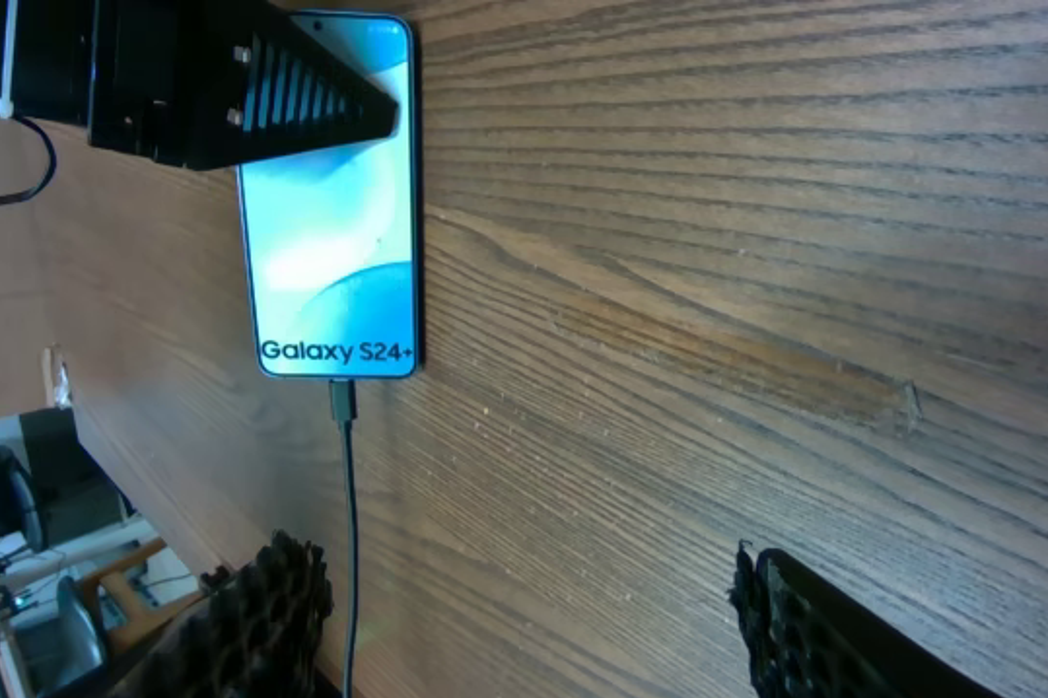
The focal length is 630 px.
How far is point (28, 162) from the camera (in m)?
0.682
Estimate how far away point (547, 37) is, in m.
0.222
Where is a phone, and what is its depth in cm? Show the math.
Location: (331, 197)
Edge pixels: (242, 195), (417, 195)
Apparent size = 417 - 242 = 175 px
Real size ≈ 7.6 cm
Distance from the camera = focal length × real size / apparent size = 630 × 7.6 / 175 = 27.4 cm
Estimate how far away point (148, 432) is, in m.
0.610
